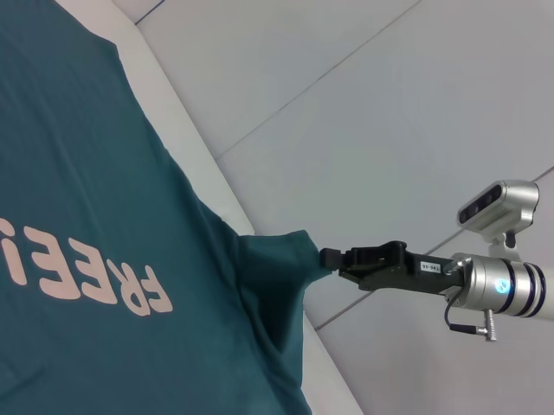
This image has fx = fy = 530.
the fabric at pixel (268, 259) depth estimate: 0.61 meters
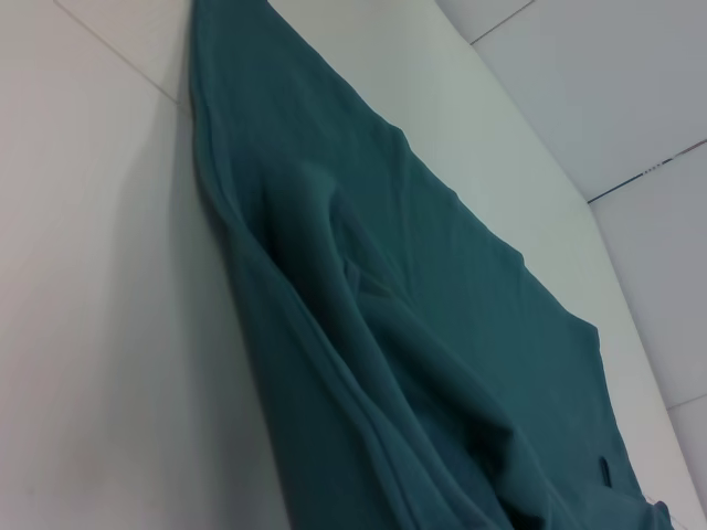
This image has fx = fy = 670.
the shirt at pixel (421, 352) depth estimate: 0.32 meters
